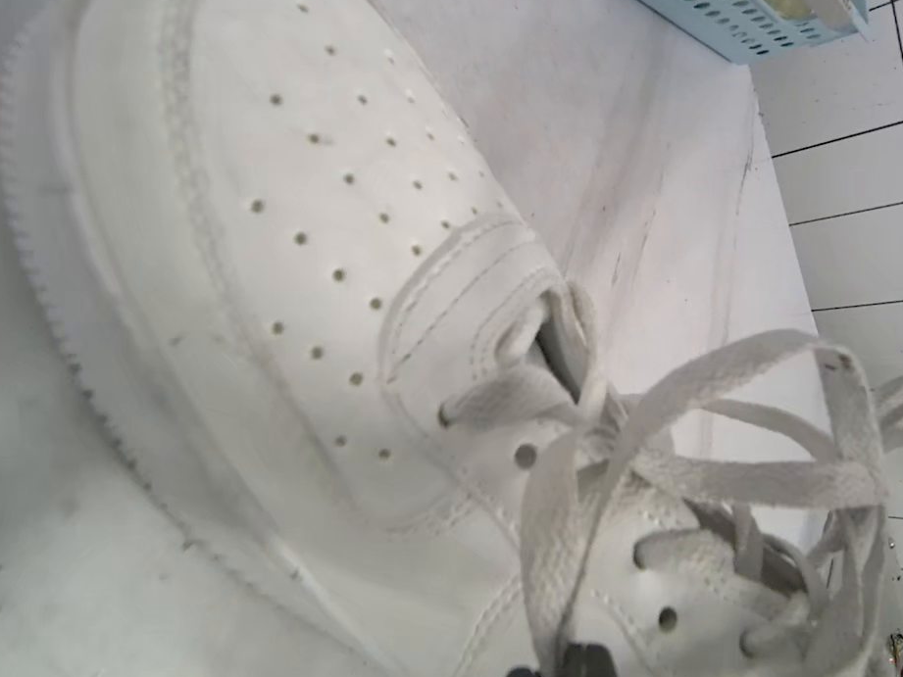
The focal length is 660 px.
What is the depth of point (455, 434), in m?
0.105
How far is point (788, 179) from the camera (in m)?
0.556
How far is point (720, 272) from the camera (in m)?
0.379
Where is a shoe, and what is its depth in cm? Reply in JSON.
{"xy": [327, 336], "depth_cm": 10.0}
